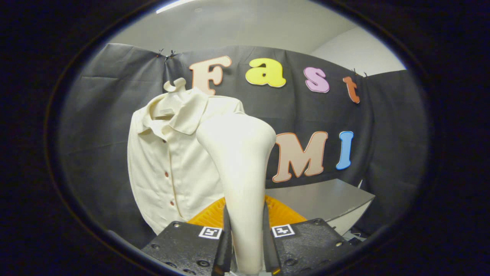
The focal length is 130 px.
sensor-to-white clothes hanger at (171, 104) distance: 11.5 in
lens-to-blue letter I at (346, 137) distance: 26.0 in
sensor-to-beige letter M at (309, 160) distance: 25.8 in
